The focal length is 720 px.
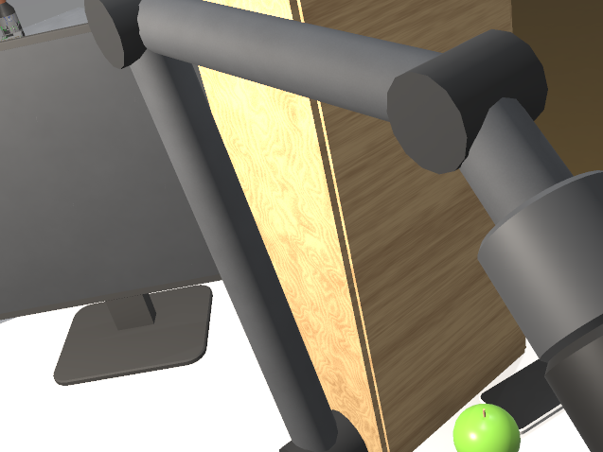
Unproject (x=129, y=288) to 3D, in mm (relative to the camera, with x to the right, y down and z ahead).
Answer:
(-241, 88, 1006)

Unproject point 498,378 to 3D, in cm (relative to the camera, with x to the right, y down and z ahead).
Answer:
(23.3, 18.1, 85.5)

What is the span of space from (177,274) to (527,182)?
0.739m

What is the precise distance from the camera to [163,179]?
2.999 feet

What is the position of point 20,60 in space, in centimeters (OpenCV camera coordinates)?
(-32.3, -19.1, 82.4)

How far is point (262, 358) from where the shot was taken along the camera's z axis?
0.574m

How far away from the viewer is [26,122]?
0.866 meters

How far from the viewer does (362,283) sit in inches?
25.46

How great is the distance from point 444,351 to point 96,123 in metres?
0.487

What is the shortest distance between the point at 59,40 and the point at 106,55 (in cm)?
35.4

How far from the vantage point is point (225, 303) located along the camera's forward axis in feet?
3.543

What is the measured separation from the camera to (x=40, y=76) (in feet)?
2.739

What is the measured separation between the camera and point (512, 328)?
0.843 meters

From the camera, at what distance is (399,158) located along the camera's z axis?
624 millimetres

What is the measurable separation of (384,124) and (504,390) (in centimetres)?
39.2

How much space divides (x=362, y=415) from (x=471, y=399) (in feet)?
0.509

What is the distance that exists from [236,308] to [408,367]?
0.811 feet

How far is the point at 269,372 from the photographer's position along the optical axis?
57.7cm
